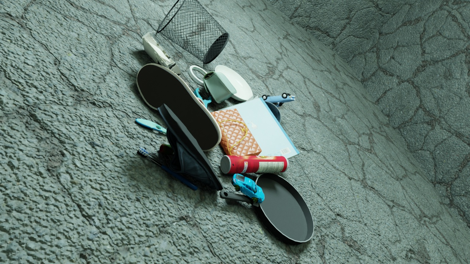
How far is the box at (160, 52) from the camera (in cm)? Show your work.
Edges: (144, 34), (179, 75)
True size across the view ≈ 16.1 cm
Size in the image = √((179 − 144)² + (75 − 34)²) = 54 px
Focal length ≈ 340 px
Distance from the camera = focal length × true size ÷ size in the image = 340 × 16.1 ÷ 54 = 101.4 cm
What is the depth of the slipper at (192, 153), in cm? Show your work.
Edges: (163, 103), (217, 190)
True size across the view ≈ 24.2 cm
Size in the image = √((217 − 163)² + (190 − 103)²) = 102 px
Distance from the camera = focal length × true size ÷ size in the image = 340 × 24.2 ÷ 102 = 80.7 cm
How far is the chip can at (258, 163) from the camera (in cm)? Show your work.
Edges: (220, 164), (288, 164)
True size across the view ≈ 19.8 cm
Size in the image = 288 − 220 = 68 px
Distance from the camera = focal length × true size ÷ size in the image = 340 × 19.8 ÷ 68 = 99.0 cm
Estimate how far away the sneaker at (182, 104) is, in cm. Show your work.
Edges: (138, 71), (221, 139)
True size across the view ≈ 30.0 cm
Size in the image = √((221 − 138)² + (139 − 71)²) = 107 px
Distance from the camera = focal length × true size ÷ size in the image = 340 × 30.0 ÷ 107 = 95.3 cm
